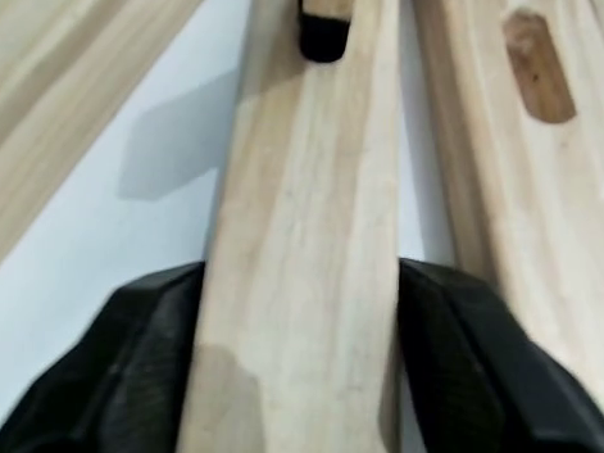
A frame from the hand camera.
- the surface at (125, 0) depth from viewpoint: 12 cm.
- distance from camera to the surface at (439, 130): 11 cm.
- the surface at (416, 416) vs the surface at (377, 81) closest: The surface at (416, 416).
